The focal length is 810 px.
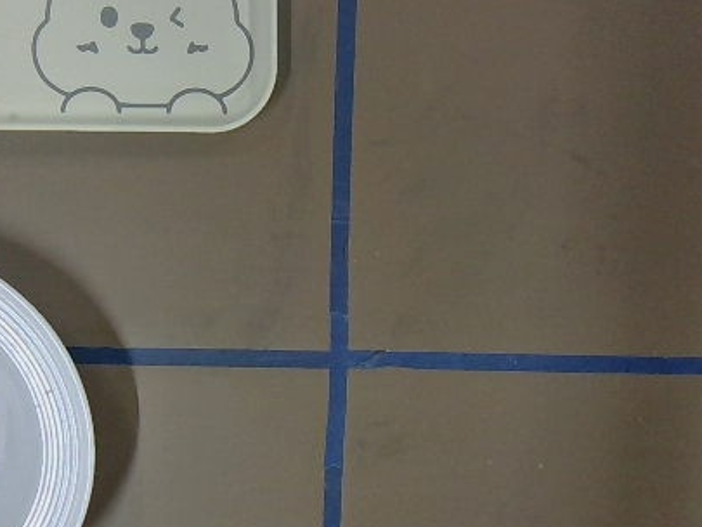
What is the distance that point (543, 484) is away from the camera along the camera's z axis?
467 mm

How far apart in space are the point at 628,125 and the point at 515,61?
2.82 inches

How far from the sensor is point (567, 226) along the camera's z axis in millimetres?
455

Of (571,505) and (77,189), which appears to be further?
(571,505)

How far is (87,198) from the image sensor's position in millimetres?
435

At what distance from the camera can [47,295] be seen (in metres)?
0.438

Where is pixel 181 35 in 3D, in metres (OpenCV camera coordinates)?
(-0.090, -0.121, 0.430)

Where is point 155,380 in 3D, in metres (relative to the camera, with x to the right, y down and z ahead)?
(-0.110, 0.066, 0.446)

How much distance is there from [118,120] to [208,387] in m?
0.154

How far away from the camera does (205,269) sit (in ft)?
1.453

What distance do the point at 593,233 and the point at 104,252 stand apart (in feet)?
0.887

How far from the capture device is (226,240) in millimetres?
442

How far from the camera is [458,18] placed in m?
0.441

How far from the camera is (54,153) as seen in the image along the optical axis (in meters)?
0.431

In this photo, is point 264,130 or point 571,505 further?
point 571,505

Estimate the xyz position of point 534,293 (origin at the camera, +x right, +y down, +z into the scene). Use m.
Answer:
(0.103, 0.017, 0.457)

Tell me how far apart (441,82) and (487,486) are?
9.03 inches

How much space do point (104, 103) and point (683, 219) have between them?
1.060ft

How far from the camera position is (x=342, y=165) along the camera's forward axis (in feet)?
1.454

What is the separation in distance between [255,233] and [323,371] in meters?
0.087
